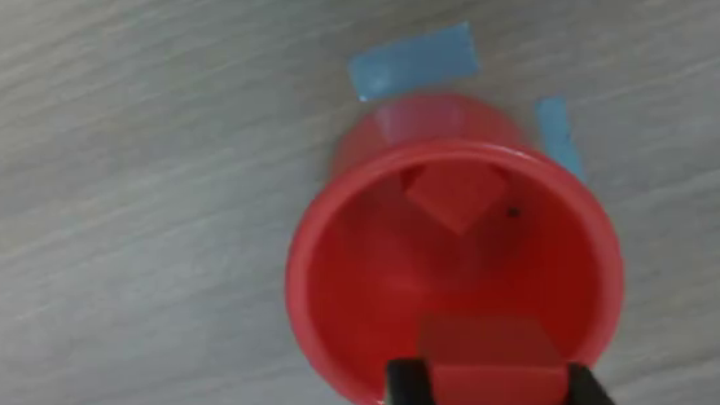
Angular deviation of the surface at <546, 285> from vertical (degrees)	3
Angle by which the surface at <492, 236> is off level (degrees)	7
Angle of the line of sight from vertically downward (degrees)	25
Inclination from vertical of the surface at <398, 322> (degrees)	0
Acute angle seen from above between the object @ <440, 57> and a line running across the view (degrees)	15
